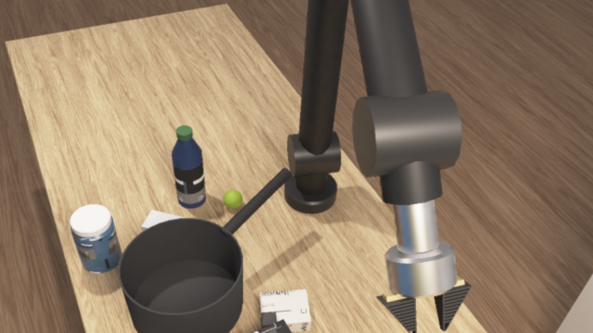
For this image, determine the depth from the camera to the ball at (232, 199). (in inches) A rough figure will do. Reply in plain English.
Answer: The ball at (232, 199) sits about 48 in away.
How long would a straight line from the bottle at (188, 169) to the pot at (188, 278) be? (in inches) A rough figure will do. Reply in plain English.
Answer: It's about 8 in.
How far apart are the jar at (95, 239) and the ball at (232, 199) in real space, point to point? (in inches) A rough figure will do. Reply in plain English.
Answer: Around 11 in, point to point.
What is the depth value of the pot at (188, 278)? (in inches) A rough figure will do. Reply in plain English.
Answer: About 43 in.
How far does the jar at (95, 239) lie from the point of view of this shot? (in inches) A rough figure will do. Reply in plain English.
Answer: Looks like 41 in.
